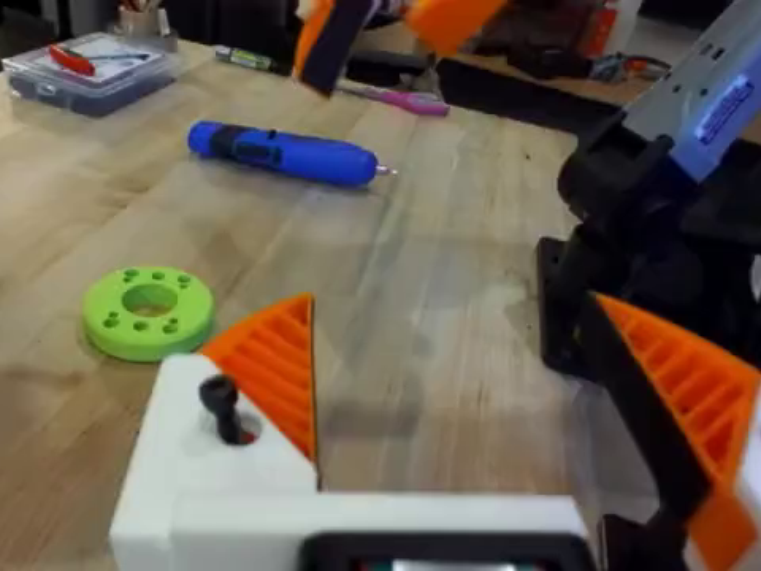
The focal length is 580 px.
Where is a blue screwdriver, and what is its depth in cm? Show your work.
Position in the image: (319, 159)
Edge pixels: (189, 135), (394, 173)
Span in pixels = sqrt((394 - 189)**2 + (173 - 135)**2) = 208 px
True span ~ 23.6 cm
Depth = focal length * true span / span in pixels = 580 * 23.6 / 208 = 65.8 cm
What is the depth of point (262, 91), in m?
0.851
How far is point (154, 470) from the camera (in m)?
0.124
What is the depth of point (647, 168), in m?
0.393
